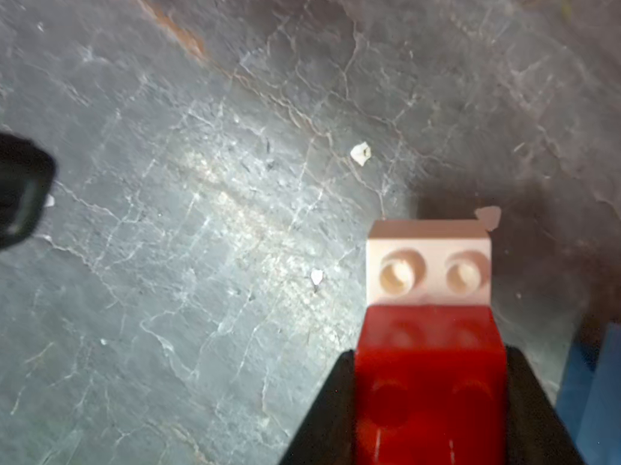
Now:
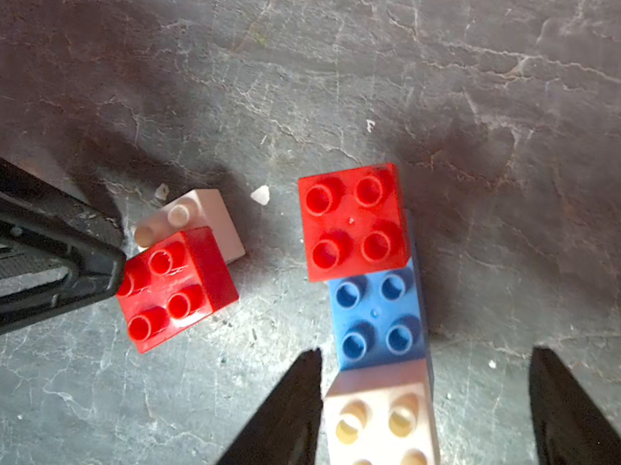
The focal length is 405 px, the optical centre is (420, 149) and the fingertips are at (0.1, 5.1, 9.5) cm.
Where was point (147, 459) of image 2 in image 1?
[245, 454]
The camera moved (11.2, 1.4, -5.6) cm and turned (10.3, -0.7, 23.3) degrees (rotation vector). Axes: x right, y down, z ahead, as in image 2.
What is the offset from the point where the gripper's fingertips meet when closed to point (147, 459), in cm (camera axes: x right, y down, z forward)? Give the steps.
Same point in image 1: (245, 454)
Lens distortion: small
With the camera's turn undone = (245, 454) rotated by (-10.3, 0.7, -23.3) degrees = (394, 641)
Parallax in x = 394 - 147 = 247 px
Pixels from centre = 394 - 420 = -26 px
Depth = (focal length * move right - pixels from centre * move ahead) / parallax = (405 * 11.2 - (-26) * (-5.6)) / 247 = (4536 - 145.6) / 247 = 4390.4 / 247 = 17.8 cm
Right of the camera ~ -12.0 cm
Down from the camera ~ 12.8 cm
From the fingertips = (right, down, depth) - fingertips = (-12.0, 12.8, 17.8) - (0.1, 5.1, 9.5) = (-12.1, 7.7, 8.3) cm
Between the fingers? no
